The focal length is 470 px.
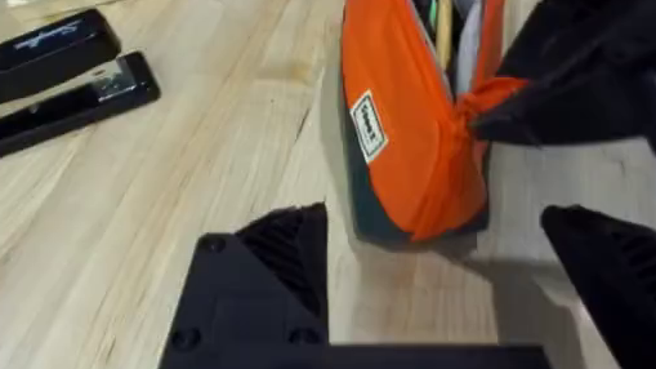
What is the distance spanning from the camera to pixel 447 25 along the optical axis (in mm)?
315

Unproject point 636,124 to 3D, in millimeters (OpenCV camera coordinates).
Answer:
(85, -17, 130)

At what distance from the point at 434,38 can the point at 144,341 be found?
0.840ft

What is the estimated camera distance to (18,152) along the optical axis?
1.017ft

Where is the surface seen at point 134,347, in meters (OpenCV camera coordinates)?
(-0.101, 0.086, 0.247)

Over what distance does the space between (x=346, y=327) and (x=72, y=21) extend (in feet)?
0.789

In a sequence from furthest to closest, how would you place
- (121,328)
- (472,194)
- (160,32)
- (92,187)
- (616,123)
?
(160,32) > (92,187) > (121,328) > (472,194) > (616,123)

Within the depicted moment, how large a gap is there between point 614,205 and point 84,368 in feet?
1.035

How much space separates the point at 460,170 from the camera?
21.3cm

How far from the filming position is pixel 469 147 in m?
0.206

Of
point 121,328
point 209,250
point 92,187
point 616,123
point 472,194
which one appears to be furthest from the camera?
point 92,187

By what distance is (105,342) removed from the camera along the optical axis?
24.9cm

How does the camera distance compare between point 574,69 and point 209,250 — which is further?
point 209,250

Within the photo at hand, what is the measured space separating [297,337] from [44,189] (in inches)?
9.21

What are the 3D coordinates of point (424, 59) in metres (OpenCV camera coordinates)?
(0.045, -0.057, 0.215)

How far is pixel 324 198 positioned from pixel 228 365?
0.554ft

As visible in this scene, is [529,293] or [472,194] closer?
[472,194]

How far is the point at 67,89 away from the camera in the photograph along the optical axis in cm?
30.6

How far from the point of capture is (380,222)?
0.262m

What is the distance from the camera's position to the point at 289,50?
14.00 inches

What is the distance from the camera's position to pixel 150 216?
0.938ft

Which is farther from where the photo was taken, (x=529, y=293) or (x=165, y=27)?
(x=165, y=27)

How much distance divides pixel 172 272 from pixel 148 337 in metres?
0.036
